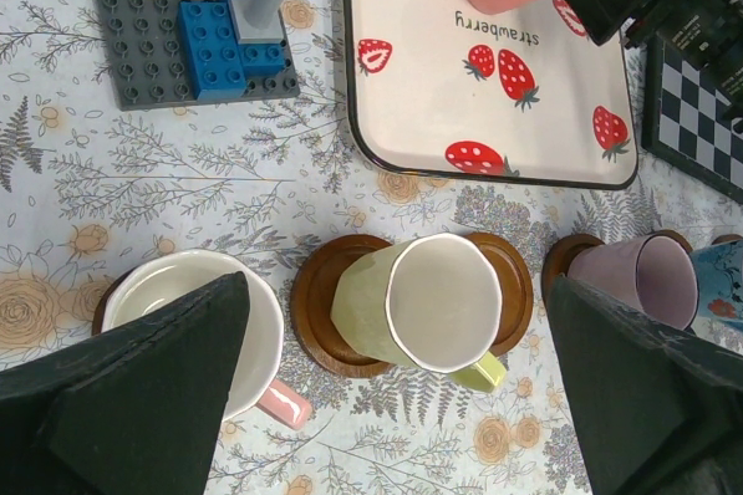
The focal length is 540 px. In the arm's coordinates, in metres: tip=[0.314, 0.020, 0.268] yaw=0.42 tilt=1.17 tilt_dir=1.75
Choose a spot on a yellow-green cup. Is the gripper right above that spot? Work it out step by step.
Yellow-green cup: at (416, 311)
Spot straight below the gripper: (264, 316)
Error right in the picture ≈ 0.129 m
Error up in the picture ≈ 0.012 m
Picture right, in the arm's axes = (cos(yaw), sin(yaw)) = (cos(0.42), sin(0.42)) = (0.913, 0.408)
Picture up, in the arm's axes = (-sin(yaw), cos(yaw)) = (-0.408, 0.913)
Move = error right · picture right + error up · picture up = 0.129 · (0.913, 0.408) + 0.012 · (-0.408, 0.913) = (0.113, 0.064) m
New position = tip + move = (0.314, 0.020) + (0.113, 0.064) = (0.427, 0.084) m
Length of the move = √(0.113² + 0.064²) = 0.130 m
Lined up (within 0.02 m)? 0.130 ≥ 0.02, so no
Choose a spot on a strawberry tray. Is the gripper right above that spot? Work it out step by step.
Strawberry tray: at (489, 98)
Spot straight below the gripper: (264, 316)
Error right in the picture ≈ 0.236 m
Error up in the picture ≈ 0.223 m
Picture right, in the arm's axes = (cos(yaw), sin(yaw)) = (cos(0.42), sin(0.42)) = (0.913, 0.408)
Picture up, in the arm's axes = (-sin(yaw), cos(yaw)) = (-0.408, 0.913)
Move = error right · picture right + error up · picture up = 0.236 · (0.913, 0.408) + 0.223 · (-0.408, 0.913) = (0.124, 0.300) m
New position = tip + move = (0.314, 0.020) + (0.124, 0.300) = (0.438, 0.320) m
Length of the move = √(0.124² + 0.300²) = 0.325 m
Lined up (within 0.02 m)? 0.325 ≥ 0.02, so no
